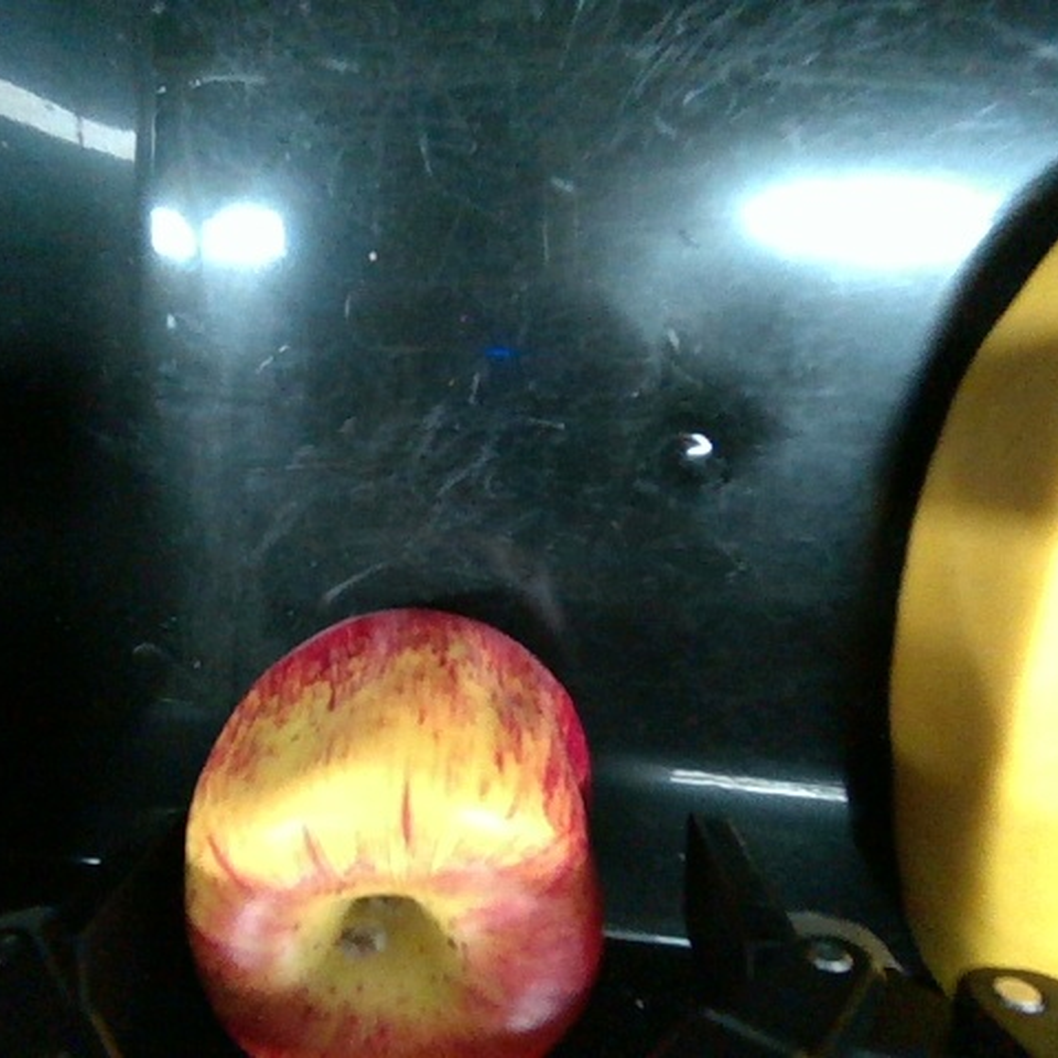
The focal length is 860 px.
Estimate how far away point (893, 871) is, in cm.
18.4
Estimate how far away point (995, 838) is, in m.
0.142
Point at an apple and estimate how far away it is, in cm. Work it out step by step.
Pixel: (393, 829)
Edges: (186, 833), (587, 833)
Size in the image = 587 − 186 = 401 px
Real size ≈ 5.8 cm
Depth = focal length × real size / size in the image = 860 × 5.8 / 401 = 12.4 cm
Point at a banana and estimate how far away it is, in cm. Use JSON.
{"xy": [1048, 664], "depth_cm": 13.2}
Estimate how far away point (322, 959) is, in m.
0.122
